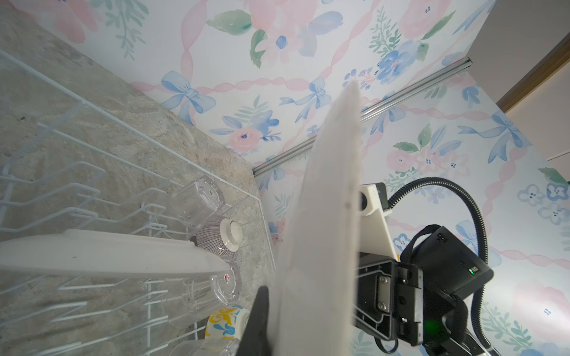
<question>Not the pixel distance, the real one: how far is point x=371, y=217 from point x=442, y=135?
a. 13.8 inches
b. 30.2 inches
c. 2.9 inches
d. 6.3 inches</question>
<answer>b</answer>
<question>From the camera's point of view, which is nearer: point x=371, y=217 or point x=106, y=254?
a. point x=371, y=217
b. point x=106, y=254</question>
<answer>b</answer>
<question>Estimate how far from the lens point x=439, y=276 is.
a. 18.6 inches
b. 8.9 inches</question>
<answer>b</answer>
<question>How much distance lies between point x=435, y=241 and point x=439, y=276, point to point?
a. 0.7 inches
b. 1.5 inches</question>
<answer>b</answer>
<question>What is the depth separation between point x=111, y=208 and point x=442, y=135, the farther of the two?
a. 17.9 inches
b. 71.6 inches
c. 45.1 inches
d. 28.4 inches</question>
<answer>a</answer>
